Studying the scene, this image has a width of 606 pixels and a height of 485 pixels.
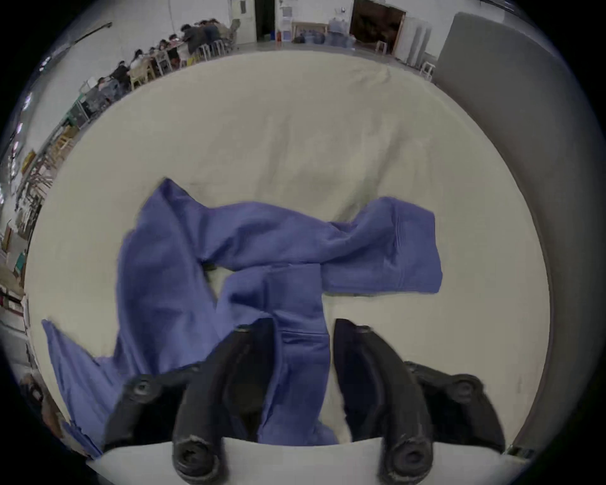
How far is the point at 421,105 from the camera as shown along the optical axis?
0.295 meters

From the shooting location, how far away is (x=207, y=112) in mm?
230

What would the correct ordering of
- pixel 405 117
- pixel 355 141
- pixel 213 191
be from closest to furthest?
pixel 213 191 → pixel 355 141 → pixel 405 117

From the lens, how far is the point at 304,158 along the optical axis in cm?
18.5

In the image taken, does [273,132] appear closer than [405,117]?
Yes

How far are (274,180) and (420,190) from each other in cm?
16.8

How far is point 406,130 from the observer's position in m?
0.230

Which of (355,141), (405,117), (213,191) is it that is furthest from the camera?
(405,117)

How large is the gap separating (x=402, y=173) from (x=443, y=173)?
0.289ft

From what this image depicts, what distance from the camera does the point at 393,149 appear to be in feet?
0.669

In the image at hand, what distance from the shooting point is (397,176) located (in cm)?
18.4

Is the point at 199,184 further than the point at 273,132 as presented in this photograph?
No

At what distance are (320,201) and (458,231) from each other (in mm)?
174

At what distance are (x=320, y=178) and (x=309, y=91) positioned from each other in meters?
0.239

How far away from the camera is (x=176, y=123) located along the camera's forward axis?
0.222 metres

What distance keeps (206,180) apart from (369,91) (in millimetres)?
388

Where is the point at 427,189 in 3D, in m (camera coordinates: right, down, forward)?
(0.153, -0.065, 0.181)

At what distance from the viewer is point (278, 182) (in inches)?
6.78

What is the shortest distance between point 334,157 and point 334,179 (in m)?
0.035

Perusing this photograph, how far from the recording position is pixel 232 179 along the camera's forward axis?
0.172 meters

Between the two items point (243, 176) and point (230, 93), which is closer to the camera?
point (243, 176)

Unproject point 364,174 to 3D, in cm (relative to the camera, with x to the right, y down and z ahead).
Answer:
(6.8, -7.5, 18.1)

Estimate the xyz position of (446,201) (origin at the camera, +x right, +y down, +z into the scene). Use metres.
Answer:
(0.183, -0.052, 0.177)
